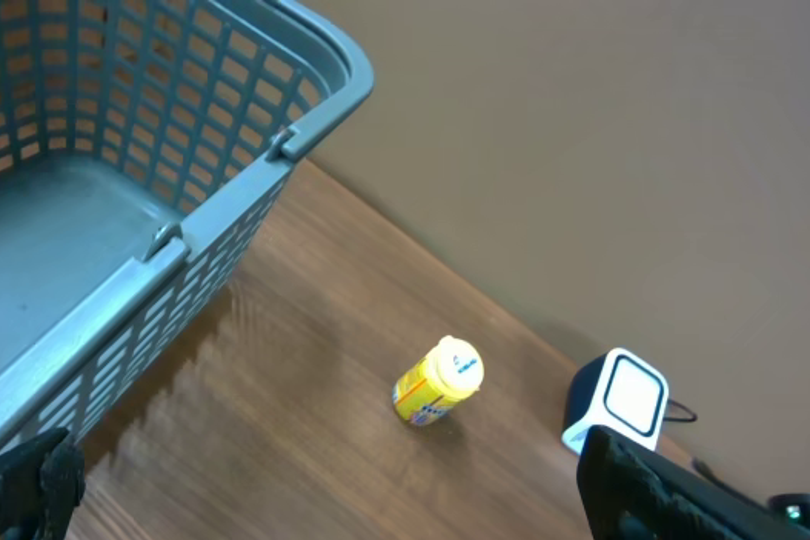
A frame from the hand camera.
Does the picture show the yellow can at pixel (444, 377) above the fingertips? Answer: Yes
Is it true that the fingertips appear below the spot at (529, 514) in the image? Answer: No
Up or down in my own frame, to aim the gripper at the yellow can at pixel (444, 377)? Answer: Down
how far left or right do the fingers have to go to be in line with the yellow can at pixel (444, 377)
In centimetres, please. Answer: Right by 10.6 centimetres
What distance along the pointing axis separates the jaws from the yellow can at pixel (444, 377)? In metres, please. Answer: 0.308 metres
